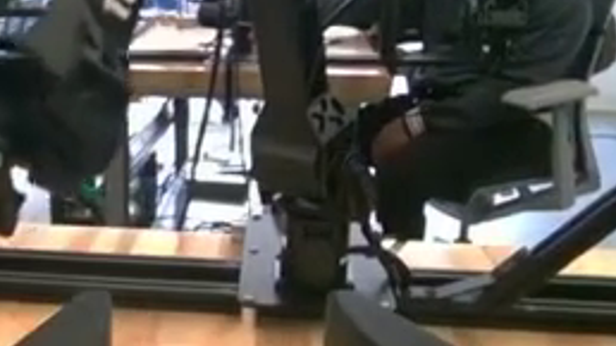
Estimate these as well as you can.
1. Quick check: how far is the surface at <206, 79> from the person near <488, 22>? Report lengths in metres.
0.699
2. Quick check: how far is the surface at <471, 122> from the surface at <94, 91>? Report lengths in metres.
1.643
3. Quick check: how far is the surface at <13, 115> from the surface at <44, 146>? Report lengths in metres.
0.023
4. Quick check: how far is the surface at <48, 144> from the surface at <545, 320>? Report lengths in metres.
0.443
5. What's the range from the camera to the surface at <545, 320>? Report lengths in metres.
0.657
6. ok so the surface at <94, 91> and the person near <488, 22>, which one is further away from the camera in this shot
person near <488, 22>
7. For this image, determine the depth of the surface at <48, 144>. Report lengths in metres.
0.371
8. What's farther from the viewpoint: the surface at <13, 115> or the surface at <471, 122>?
surface at <471, 122>
